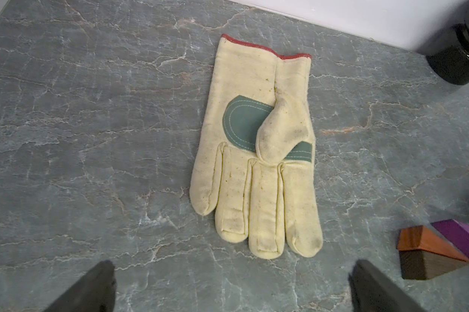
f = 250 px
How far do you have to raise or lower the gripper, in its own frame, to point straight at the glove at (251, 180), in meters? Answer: down 0.074
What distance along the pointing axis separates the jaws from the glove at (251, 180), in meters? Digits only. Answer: 0.152
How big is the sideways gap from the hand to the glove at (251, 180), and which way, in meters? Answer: right 0.024
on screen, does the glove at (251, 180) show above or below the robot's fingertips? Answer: above
